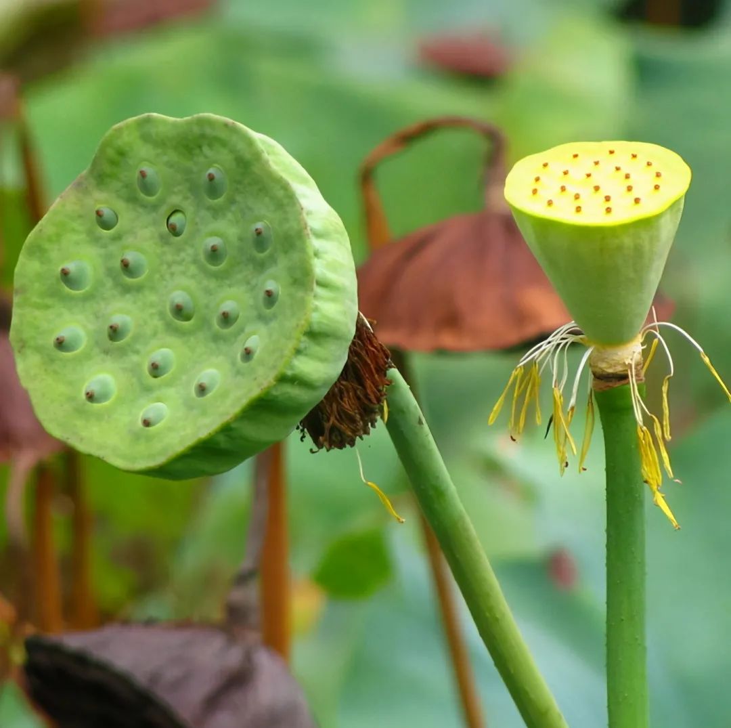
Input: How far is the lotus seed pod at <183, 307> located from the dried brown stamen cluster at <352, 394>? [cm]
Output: Around 5.1 centimetres
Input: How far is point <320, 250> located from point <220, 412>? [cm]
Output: Around 4.8 centimetres
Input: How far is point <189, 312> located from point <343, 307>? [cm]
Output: Around 4.9 centimetres
